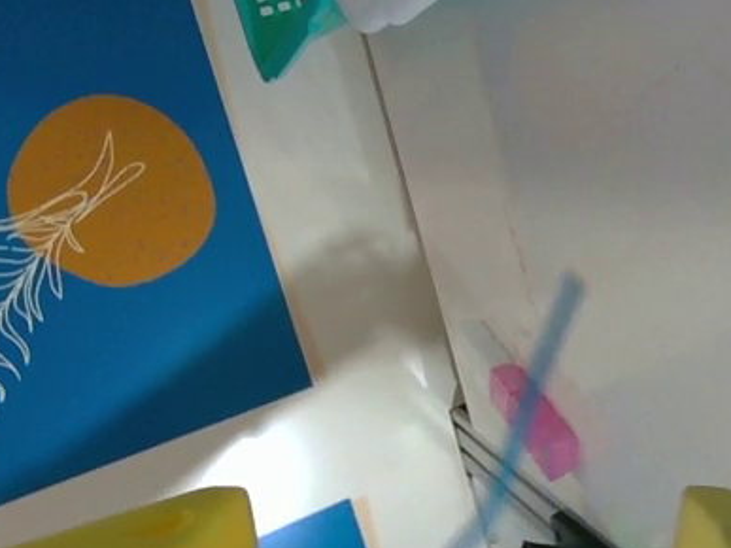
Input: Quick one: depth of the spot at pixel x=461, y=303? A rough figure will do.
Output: Roughly 63 cm
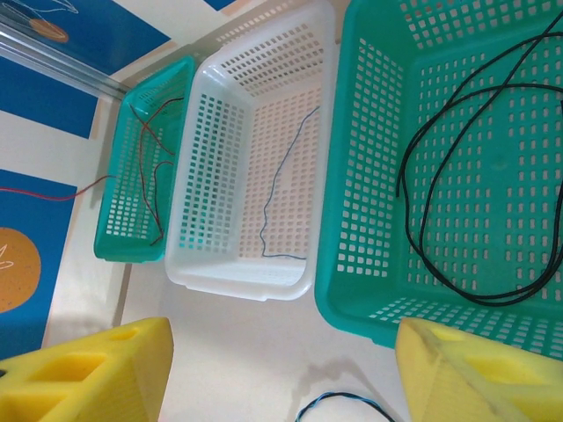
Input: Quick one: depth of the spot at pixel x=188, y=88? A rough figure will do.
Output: Roughly 56 cm
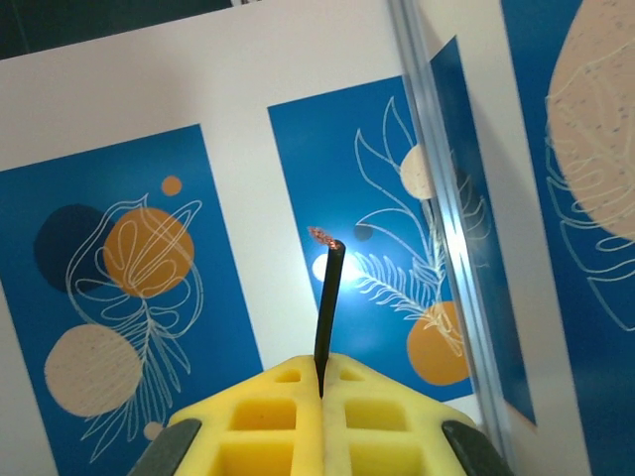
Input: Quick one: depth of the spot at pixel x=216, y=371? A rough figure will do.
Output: Roughly 72 cm
